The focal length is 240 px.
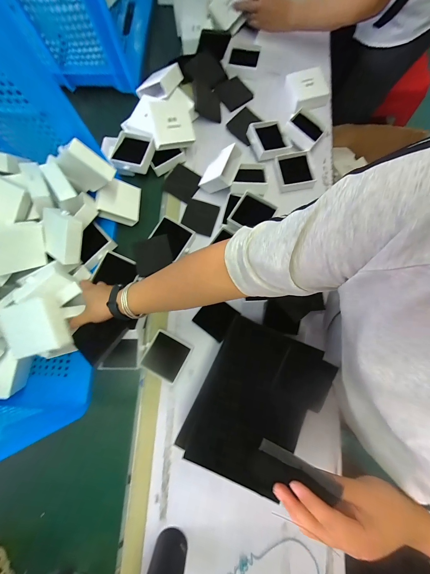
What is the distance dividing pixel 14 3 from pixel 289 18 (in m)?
0.675

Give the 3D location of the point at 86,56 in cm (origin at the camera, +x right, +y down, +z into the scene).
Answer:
(-32.5, -58.3, 60.1)

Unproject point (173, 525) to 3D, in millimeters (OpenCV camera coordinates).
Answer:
(-85, 487, 486)

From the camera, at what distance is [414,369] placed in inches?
8.53

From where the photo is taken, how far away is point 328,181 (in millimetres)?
636

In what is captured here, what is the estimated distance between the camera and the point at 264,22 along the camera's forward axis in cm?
67.2

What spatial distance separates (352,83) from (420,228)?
1010mm

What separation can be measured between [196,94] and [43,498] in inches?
39.65

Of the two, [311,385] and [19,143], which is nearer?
[311,385]

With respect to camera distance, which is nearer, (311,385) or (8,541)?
(311,385)

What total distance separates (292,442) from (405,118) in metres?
1.545

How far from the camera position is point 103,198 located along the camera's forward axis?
543mm

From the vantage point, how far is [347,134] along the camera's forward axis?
100.1 centimetres

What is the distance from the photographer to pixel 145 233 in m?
0.638

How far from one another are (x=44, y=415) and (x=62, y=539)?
0.306 meters

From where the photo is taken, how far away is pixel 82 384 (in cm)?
53.3

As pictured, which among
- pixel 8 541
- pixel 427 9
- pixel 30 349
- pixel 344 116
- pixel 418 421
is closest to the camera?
pixel 418 421

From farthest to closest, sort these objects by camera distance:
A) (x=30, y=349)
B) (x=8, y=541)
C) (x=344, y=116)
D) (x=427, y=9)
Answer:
(x=344, y=116) > (x=427, y=9) > (x=8, y=541) > (x=30, y=349)

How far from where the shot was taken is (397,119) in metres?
1.142

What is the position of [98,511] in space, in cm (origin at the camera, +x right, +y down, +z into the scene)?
(-26.9, 51.6, 54.8)

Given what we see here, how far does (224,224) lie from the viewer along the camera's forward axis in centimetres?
57.6

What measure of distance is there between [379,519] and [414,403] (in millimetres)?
122

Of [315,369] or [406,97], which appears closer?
[315,369]
